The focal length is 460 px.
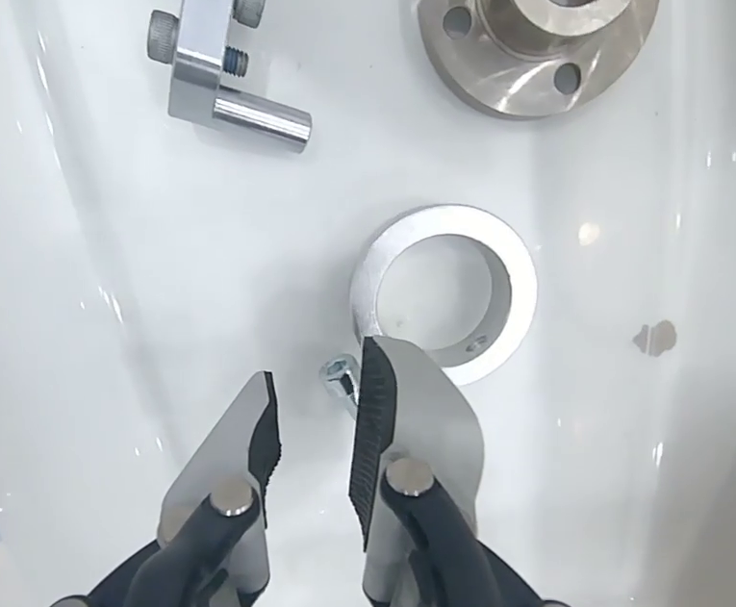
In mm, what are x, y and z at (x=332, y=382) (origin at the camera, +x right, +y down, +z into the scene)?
(-13, 27, 151)

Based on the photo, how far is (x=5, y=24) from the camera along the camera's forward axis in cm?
11.8

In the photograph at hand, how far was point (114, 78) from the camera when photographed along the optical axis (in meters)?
0.125

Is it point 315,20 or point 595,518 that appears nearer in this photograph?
point 315,20

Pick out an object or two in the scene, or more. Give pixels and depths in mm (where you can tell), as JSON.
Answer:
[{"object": "small bolt", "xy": [338, 371], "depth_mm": 150}, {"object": "bracket", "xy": [215, 37], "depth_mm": 102}, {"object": "ring collar", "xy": [444, 300]}]

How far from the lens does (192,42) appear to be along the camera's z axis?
102mm

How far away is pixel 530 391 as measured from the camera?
0.525 ft

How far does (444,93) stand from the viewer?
5.16 inches

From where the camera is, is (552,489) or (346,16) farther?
(552,489)

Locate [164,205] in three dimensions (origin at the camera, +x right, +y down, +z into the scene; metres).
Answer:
(-0.061, -0.029, 0.135)

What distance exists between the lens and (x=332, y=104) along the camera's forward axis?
0.131 m

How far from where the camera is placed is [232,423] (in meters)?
0.098

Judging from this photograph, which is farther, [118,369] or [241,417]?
[118,369]

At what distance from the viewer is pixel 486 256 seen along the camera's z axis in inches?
5.73

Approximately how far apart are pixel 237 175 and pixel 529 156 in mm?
84

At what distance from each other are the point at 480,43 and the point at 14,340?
164mm

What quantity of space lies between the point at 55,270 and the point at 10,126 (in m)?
0.043

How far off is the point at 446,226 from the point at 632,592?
0.559 ft
